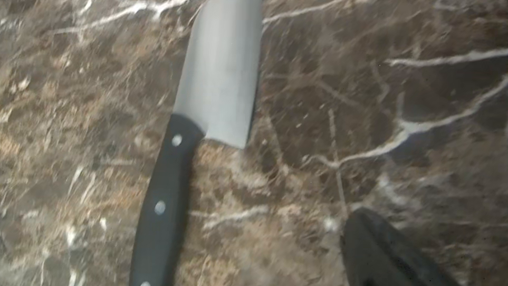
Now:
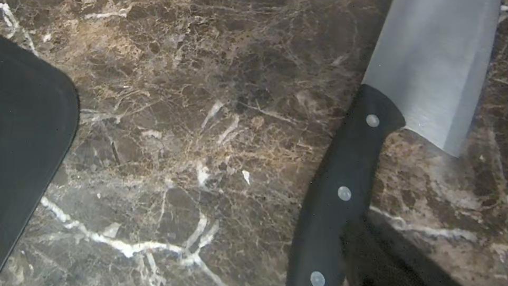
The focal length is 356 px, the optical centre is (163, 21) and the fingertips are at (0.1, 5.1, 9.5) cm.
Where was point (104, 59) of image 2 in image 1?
out of view
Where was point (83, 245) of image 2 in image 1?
out of view
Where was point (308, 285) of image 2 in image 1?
out of view
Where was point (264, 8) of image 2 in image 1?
[107, 77]
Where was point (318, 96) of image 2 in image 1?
[150, 134]
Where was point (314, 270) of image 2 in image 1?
[142, 282]
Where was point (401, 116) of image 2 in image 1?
[200, 129]
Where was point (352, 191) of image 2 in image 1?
[166, 203]
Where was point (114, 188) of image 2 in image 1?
[3, 276]
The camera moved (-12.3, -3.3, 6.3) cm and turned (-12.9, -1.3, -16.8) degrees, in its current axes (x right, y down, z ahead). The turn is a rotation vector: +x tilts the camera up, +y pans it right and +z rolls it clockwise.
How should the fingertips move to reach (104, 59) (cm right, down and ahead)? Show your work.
In image 1: out of view, so can't triangulate
Depth ~ 28.5 cm
Right of the camera = (x - centre x) * depth / focal length = (104 - 163) * 28.5 / 356 = -4.7 cm
Down from the camera = (y - centre y) * depth / focal length = (59 - 21) * 28.5 / 356 = 3.0 cm
Offset = (right, down, depth) - fingertips = (-4.7, 3.0, 28.5) - (0.1, 5.1, 9.5) = (-4.8, -2.1, 19.0) cm
Would the fingertips close on that exact spot? no
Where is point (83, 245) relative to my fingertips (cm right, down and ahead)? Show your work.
In image 1: out of view, so can't triangulate
Depth ~ 24.0 cm
Right of the camera ~ -5.4 cm
Down from the camera ~ 14.1 cm
Offset = (right, down, depth) - fingertips = (-5.4, 14.1, 24.0) - (0.1, 5.1, 9.5) = (-5.5, 9.0, 14.5) cm
Would the fingertips close on that exact spot? no
